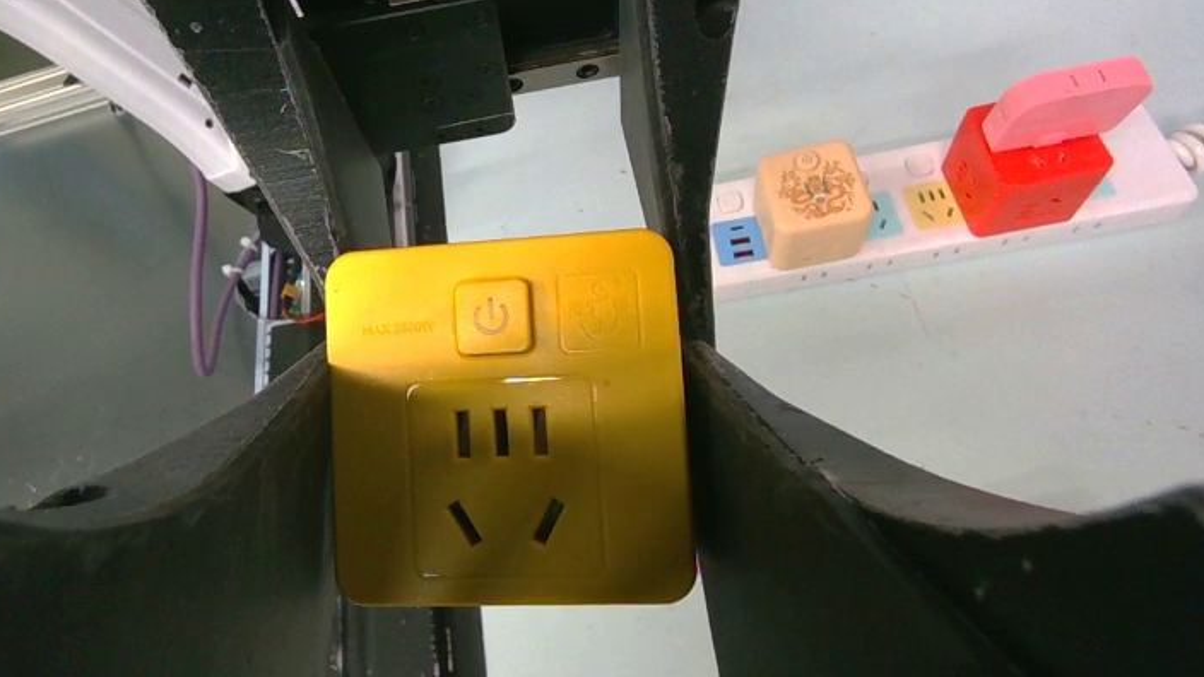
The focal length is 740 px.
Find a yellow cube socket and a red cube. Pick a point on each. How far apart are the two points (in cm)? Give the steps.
Yellow cube socket: pixel (512, 498), depth ~ 11.4 cm
Red cube: pixel (1020, 188), depth ~ 41.0 cm
Difference in the image plane ~ 29.4 cm
Depth difference = 41.0 - 11.4 = 29.6 cm
Distance = sqrt(difference in the image plane**2 + depth difference**2) = sqrt(29.4**2 + 29.6**2) = 41.7 cm
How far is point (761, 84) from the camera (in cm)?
58.5
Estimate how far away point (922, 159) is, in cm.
49.2
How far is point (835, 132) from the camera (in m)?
0.550
